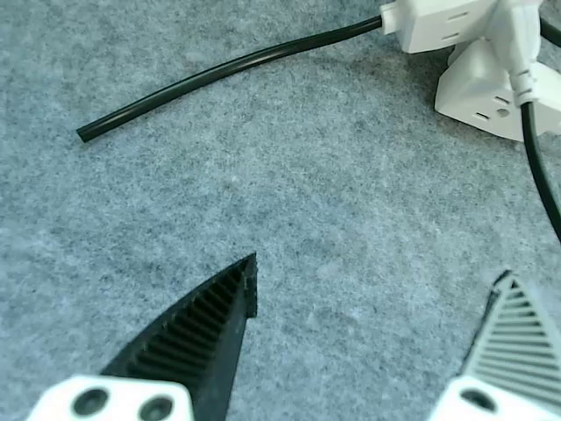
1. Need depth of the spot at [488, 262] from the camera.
16.8 centimeters
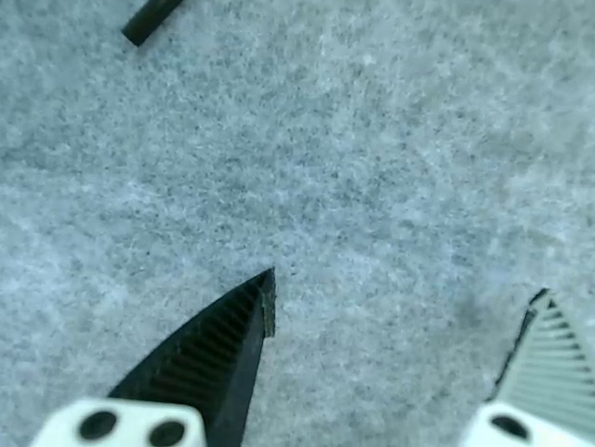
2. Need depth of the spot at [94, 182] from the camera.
11.2 centimeters
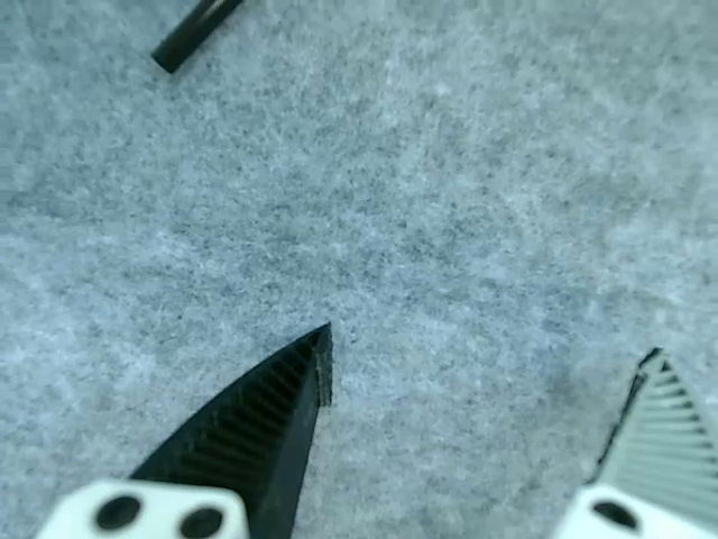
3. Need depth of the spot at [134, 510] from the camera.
6.9 centimeters
